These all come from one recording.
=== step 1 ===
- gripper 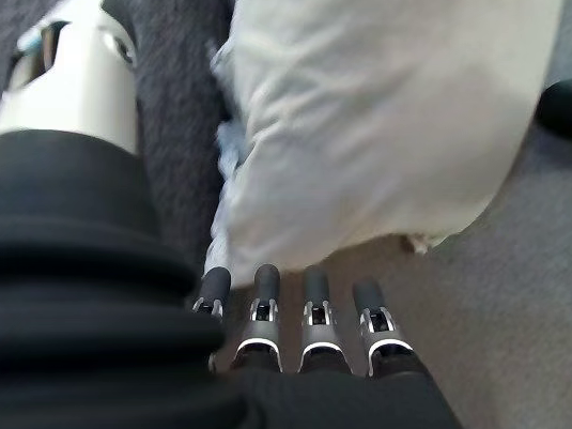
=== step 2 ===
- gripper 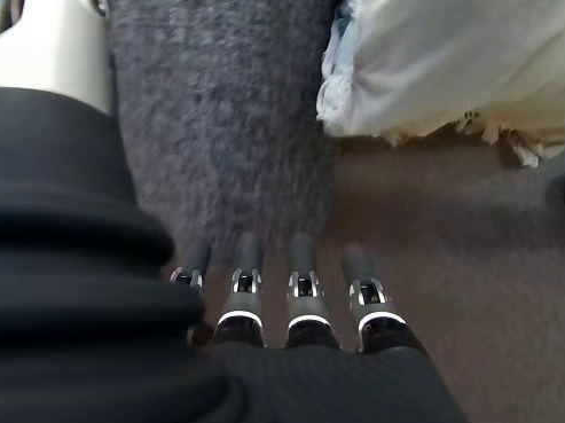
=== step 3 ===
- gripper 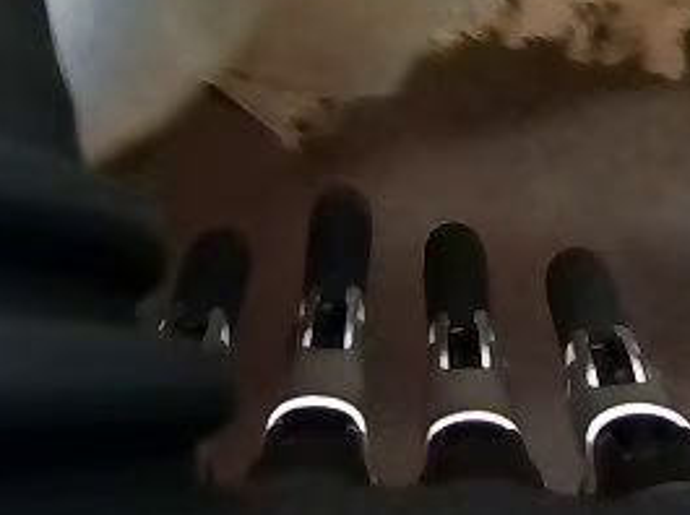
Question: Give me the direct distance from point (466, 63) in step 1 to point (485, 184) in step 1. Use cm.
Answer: 16.8

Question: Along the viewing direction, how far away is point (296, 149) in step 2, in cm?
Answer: 25.2

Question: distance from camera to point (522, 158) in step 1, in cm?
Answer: 43.1

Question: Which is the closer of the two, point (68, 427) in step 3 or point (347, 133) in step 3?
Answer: point (68, 427) in step 3

